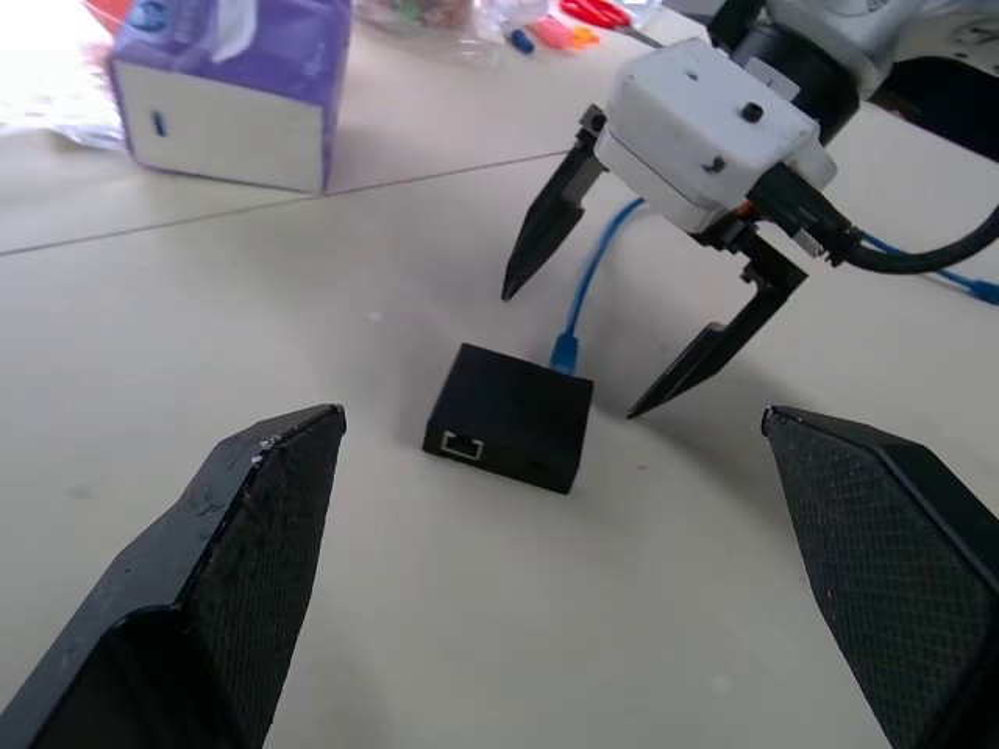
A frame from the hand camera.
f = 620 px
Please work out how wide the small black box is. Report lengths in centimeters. Approximately 5.5 centimetres.
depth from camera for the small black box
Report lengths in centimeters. 22.6 centimetres from the camera.
